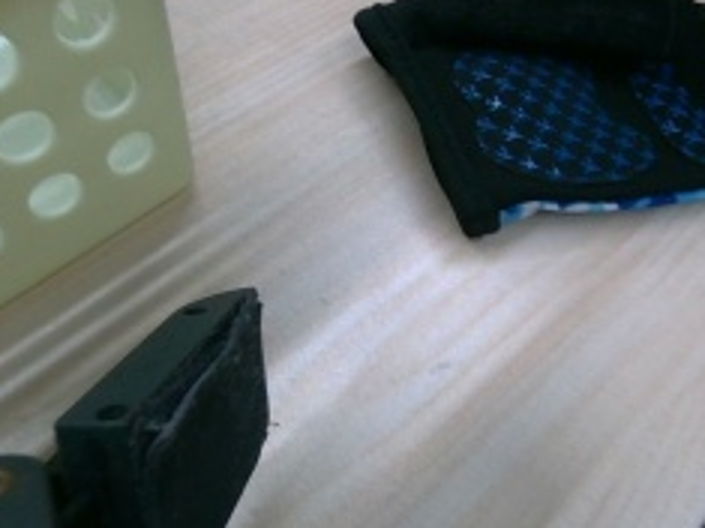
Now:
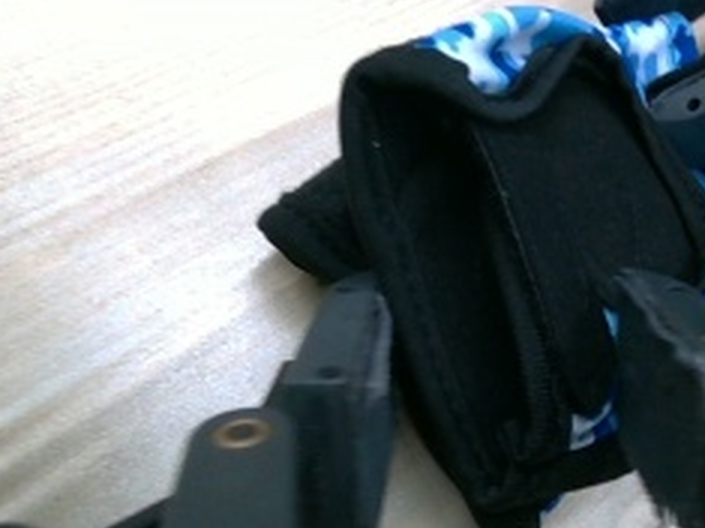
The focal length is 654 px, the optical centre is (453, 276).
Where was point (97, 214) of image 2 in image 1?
[270, 110]
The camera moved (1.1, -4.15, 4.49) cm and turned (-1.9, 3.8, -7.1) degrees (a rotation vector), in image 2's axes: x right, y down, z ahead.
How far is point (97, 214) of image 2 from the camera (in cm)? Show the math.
Same point in image 1: (270, 110)
Lens distortion: small
Without the rotation = (270, 110) rotated by (1.9, -3.8, 7.1) degrees = (245, 58)
Disparity in y = 58 - 214 = -156 px
Pixels from centre = 58 - 276 = -218 px
Depth = (focal length × move down - pixels from centre × move ahead) / disparity = (654 × (-4.15) - (-218) × 4.49) / (-156) = (-2714.1 - (-978.82)) / (-156) = -1735.28 / (-156) = 11.1 cm
